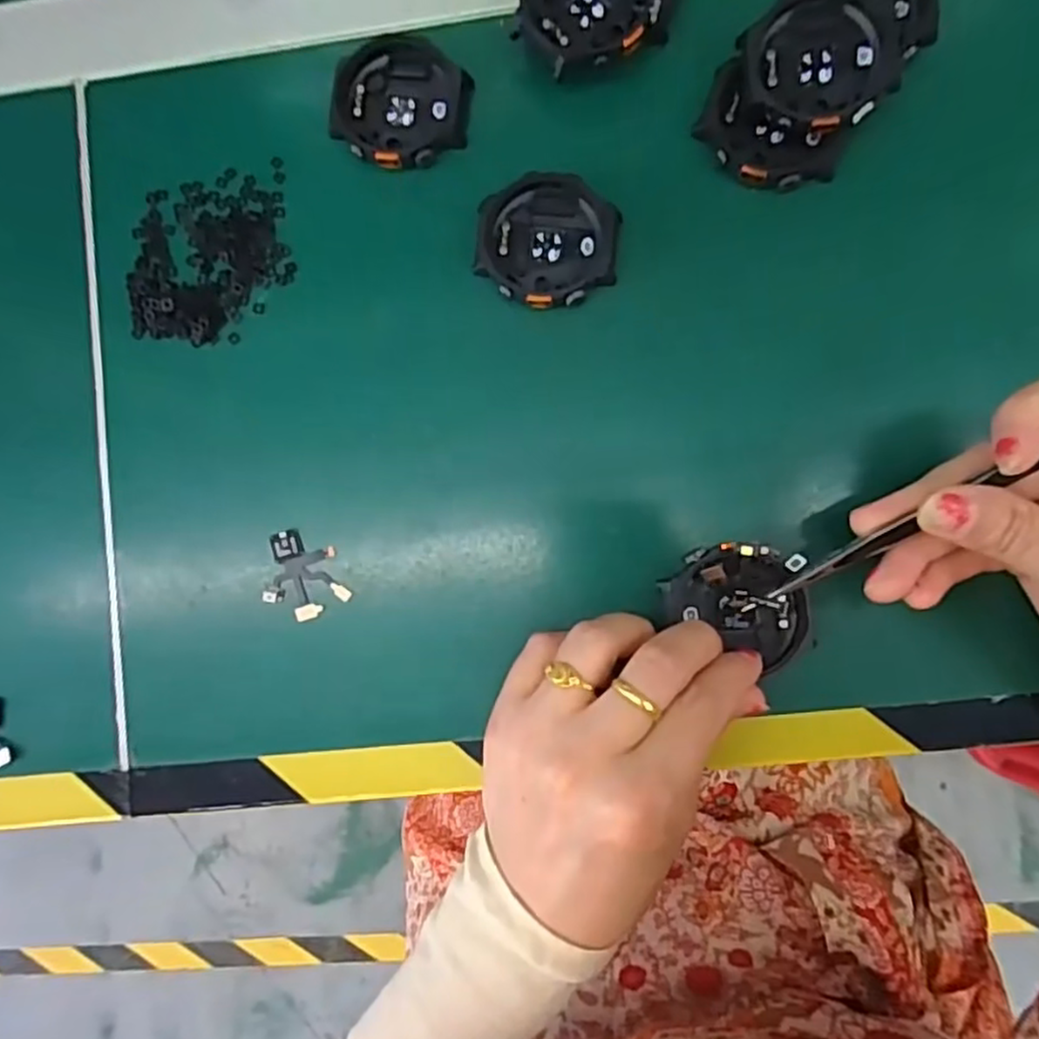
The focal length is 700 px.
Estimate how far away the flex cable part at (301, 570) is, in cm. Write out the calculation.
Edges: (298, 531), (298, 623)
True span ≈ 3.6 cm
Apparent span = 623 - 531 = 92 px
Distance = focal length * true span / apparent span = 700 * 3.6 / 92 = 27.4 cm
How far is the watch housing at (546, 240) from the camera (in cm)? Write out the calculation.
Edges: (476, 240), (618, 240)
True span ≈ 5.5 cm
Apparent span = 618 - 476 = 142 px
Distance = focal length * true span / apparent span = 700 * 5.5 / 142 = 27.1 cm
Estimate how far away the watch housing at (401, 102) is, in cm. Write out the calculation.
Edges: (330, 102), (471, 102)
True span ≈ 5.6 cm
Apparent span = 471 - 330 = 141 px
Distance = focal length * true span / apparent span = 700 * 5.6 / 141 = 27.8 cm
